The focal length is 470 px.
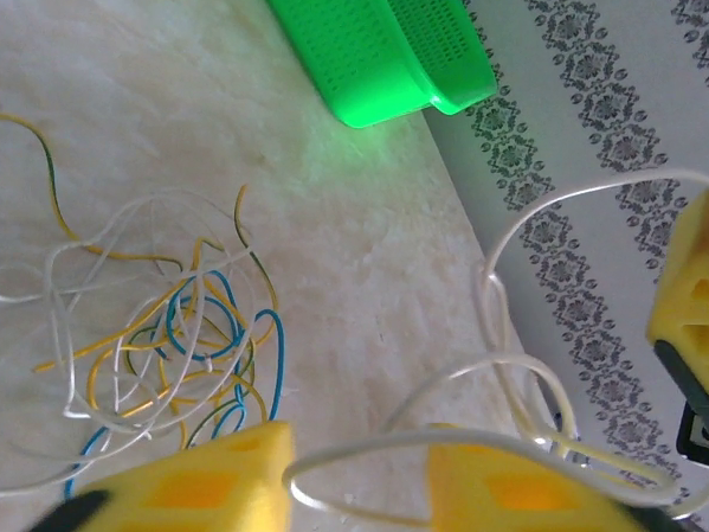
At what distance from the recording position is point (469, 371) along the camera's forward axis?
1.440 ft

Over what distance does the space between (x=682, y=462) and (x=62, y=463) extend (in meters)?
0.713

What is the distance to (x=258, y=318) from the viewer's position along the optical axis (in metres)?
0.254

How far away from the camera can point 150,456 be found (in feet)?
0.596

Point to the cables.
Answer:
(174, 343)

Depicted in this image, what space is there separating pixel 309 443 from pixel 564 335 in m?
0.517

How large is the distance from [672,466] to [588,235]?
1.064 ft

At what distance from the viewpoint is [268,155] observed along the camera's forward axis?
1.053 feet

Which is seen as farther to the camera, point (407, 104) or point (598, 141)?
point (598, 141)

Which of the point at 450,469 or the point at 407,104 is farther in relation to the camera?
the point at 407,104

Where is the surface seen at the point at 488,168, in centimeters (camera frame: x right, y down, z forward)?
(19.7, -14.3, 68.8)

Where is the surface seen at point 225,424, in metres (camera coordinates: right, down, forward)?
(-0.060, 0.074, 0.214)

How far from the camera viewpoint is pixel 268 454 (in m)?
0.076

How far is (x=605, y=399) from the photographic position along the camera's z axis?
0.636 metres

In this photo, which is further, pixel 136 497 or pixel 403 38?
pixel 403 38

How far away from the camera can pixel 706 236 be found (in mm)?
86

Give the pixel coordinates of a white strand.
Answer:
(365,446)

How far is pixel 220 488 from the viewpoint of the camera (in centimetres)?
6.8

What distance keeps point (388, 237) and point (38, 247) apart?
0.285 metres
